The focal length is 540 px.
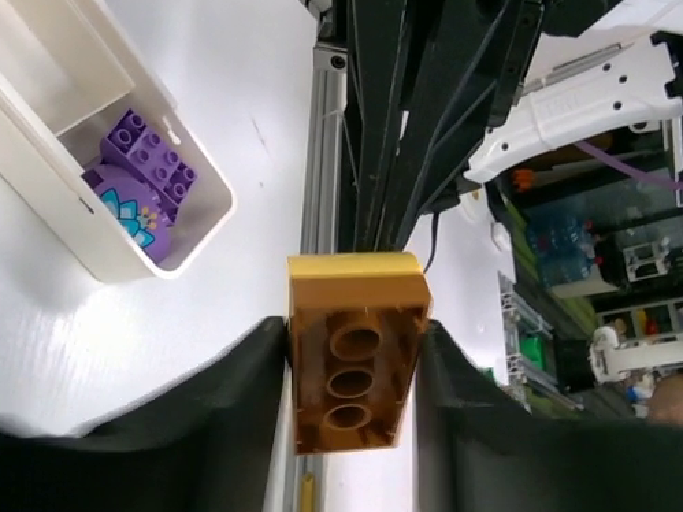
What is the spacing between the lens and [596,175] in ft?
13.172

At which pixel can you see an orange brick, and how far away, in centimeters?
(356, 366), 13.5 centimeters

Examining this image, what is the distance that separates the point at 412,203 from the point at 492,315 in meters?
0.820

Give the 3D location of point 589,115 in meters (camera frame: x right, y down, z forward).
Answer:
(0.218, -0.123, 0.466)

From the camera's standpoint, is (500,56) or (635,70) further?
(635,70)

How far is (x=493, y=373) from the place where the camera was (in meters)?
0.846

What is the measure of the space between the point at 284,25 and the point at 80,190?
1.293ft

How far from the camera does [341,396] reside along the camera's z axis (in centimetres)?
14.0

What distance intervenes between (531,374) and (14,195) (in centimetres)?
88.7

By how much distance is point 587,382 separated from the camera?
3.615ft

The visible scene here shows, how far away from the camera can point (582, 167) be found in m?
4.042

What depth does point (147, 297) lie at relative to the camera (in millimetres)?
379

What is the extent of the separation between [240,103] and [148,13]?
0.106 m

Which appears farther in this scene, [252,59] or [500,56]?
[252,59]

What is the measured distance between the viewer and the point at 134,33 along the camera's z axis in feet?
1.415

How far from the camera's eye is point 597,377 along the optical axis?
1.086 m

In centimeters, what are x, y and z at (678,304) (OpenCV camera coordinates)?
(293.7, 42.3, 452.8)

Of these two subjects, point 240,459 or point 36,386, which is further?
point 36,386
